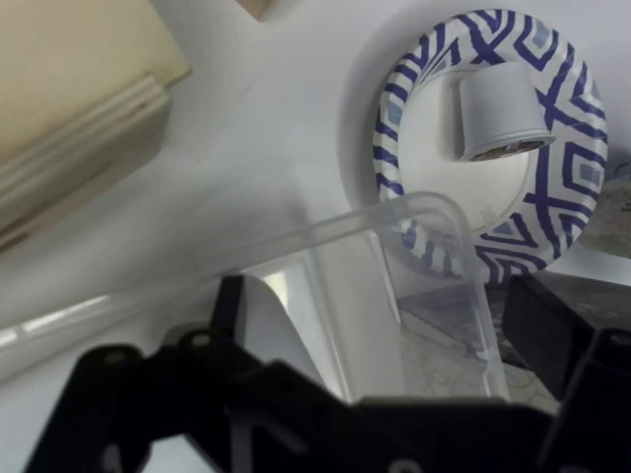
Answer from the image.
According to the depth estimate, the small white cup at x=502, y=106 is 27.4 cm from the camera.
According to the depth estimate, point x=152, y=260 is 25.1 cm from the camera.
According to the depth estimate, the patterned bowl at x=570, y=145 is 31.0 cm from the camera.
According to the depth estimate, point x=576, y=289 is 27.5 cm from the camera.
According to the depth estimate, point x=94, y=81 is 11.7 cm from the camera.
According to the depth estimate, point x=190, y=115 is 25.3 cm from the camera.
